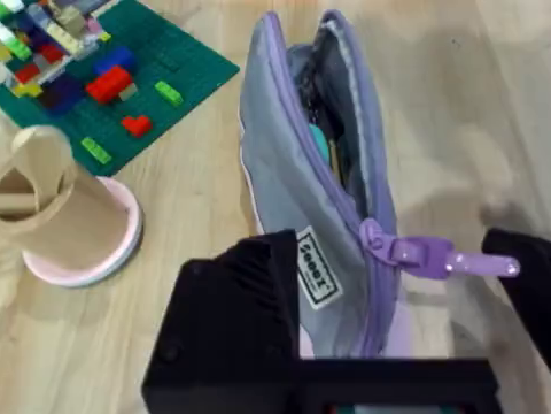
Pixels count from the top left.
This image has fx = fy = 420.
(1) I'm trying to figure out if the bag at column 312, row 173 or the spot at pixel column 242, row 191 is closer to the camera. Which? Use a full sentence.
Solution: In the comparison between the bag at column 312, row 173 and the spot at pixel column 242, row 191, the closer to the camera is the bag at column 312, row 173.
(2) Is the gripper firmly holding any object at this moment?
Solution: No, its jaws appear to be open.
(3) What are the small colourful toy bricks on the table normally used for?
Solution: Building models in play
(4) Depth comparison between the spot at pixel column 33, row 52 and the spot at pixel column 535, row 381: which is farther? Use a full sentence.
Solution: Depth comparison of the spot at pixel column 33, row 52 and the spot at pixel column 535, row 381: the farther is the spot at pixel column 33, row 52.
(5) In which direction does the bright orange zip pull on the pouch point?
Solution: The zip pull is purple, not orange; it points right.
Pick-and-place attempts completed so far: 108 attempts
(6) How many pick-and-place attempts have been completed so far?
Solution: 108 attempts
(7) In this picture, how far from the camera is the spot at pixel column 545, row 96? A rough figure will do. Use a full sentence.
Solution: In camera coordinates, the spot at pixel column 545, row 96 has a depth of 12 in.
